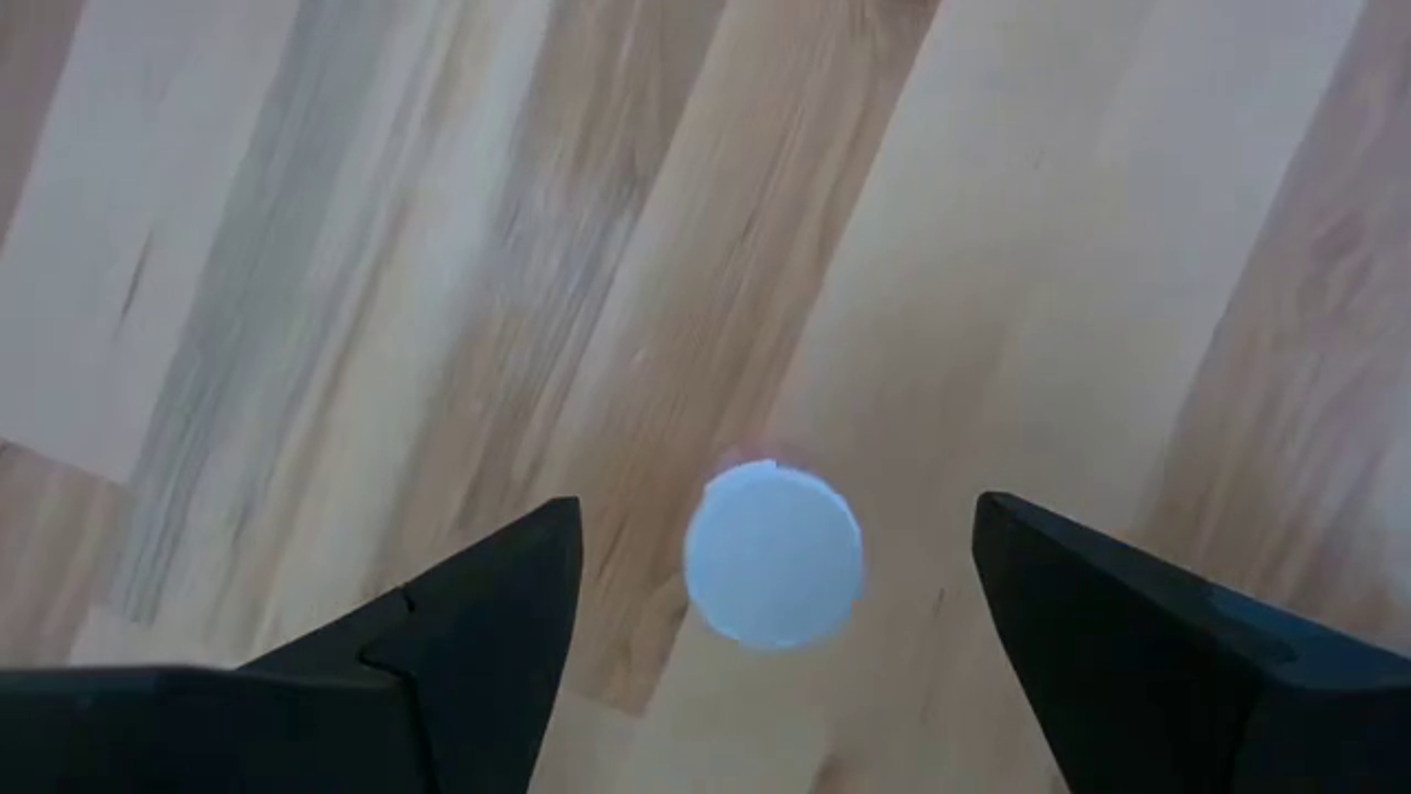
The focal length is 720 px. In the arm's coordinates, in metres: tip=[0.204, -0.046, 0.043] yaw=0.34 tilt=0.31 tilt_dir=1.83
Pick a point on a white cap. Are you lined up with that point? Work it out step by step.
White cap: at (774, 563)
Going straight down, the gripper lands at: (777, 525)
Offset right in the picture ≈ 0.000 m
Offset up in the picture ≈ -0.005 m
Picture right, in the arm's axes = (cos(yaw), sin(yaw)) = (cos(0.34), sin(0.34)) = (0.943, 0.333)
Picture up, in the arm's axes = (-sin(yaw), cos(yaw)) = (-0.333, 0.943)
Move = offset right × picture right + offset up × picture up = 0.000 × (0.943, 0.333) + (-0.005) × (-0.333, 0.943) = (0.002, -0.005) m
Target = tip + move = (0.204, -0.046) + (0.002, -0.005) = (0.206, -0.051) m
Distance to move = √(0.002² + (-0.005)²) = 0.005 m
Lined up (within 0.02 m)? 0.005 < 0.02, so yes
